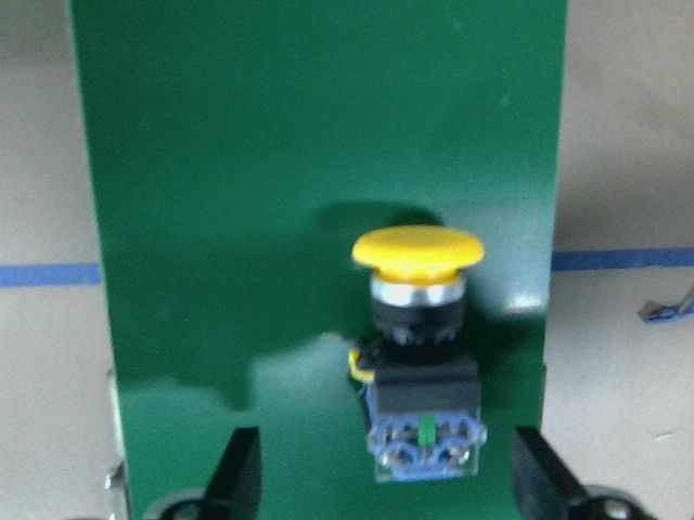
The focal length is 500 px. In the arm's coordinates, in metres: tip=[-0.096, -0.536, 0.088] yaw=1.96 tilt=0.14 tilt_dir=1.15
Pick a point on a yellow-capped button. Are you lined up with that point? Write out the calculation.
Yellow-capped button: at (418, 255)
Where the gripper would land: (388, 441)
Error right in the picture ≈ 0.009 m
Error up in the picture ≈ 0.060 m
Picture right, in the arm's axes = (cos(yaw), sin(yaw)) = (cos(1.96), sin(1.96)) = (-0.379, 0.925)
Picture up, in the arm's axes = (-sin(yaw), cos(yaw)) = (-0.925, -0.379)
Move = error right * picture right + error up * picture up = 0.009 * (-0.379, 0.925) + 0.060 * (-0.925, -0.379) = (-0.059, -0.014) m
Target = tip + move = (-0.096, -0.536) + (-0.059, -0.014) = (-0.155, -0.550) m
Distance to move = sqrt((-0.059)^2 + (-0.014)^2) = 0.061 m
Lined up (within 0.02 m)? 0.061 >= 0.02, so no
